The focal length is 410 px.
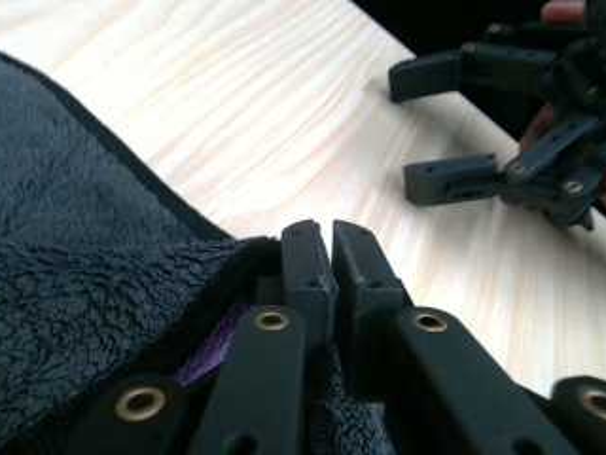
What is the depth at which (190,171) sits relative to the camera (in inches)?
6.11

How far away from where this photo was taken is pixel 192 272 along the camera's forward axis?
9.8 centimetres

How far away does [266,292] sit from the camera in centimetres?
8.7

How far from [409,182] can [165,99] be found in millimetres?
118

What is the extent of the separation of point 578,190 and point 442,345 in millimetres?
141

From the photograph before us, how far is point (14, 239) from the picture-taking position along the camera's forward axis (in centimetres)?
9.1

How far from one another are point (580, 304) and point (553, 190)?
0.103 m

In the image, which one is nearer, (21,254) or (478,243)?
(21,254)

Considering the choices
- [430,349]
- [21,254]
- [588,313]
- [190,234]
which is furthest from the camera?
[588,313]

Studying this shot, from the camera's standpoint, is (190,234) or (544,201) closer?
(190,234)

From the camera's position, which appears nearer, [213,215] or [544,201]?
[213,215]

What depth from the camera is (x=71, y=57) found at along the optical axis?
15.5 centimetres

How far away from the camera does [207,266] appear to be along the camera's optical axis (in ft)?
0.332

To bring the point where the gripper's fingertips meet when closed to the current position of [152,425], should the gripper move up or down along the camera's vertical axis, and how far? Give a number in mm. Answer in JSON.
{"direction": "down", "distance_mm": 17}

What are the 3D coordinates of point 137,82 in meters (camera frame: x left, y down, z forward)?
(0.068, -0.059, 0.166)

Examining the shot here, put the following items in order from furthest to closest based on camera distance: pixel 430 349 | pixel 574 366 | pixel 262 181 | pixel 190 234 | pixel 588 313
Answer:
pixel 588 313, pixel 574 366, pixel 262 181, pixel 190 234, pixel 430 349

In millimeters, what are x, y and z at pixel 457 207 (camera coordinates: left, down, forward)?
(-86, -11, 233)

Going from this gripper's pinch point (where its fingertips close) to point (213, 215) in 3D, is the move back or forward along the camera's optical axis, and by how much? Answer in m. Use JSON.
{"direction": "forward", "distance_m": 0.036}

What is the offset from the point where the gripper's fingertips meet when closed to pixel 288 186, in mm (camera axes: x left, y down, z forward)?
(12, -25, 63)

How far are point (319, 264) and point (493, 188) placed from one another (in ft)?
0.450

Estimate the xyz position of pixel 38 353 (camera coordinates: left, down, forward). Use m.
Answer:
(0.051, 0.025, 0.078)

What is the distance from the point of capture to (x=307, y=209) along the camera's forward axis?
0.575ft

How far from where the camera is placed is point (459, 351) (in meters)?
0.063

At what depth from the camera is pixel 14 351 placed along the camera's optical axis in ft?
0.249

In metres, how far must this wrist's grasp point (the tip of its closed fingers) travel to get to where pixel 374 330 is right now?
0.039

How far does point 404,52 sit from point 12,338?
31.6cm

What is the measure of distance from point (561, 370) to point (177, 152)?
203 mm
